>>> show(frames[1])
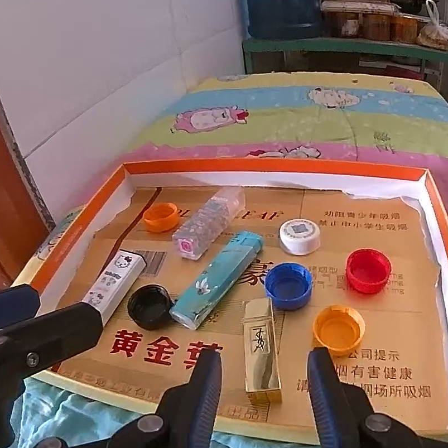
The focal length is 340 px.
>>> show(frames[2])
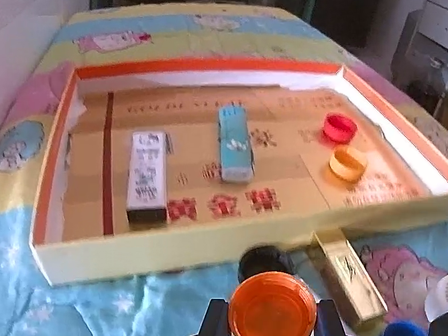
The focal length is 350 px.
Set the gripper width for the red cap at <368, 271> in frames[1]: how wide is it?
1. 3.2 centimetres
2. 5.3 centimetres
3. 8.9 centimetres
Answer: 1
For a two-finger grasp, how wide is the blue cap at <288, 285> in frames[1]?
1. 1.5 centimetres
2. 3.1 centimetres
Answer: 2
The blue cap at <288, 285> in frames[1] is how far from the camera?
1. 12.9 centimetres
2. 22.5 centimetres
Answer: 2
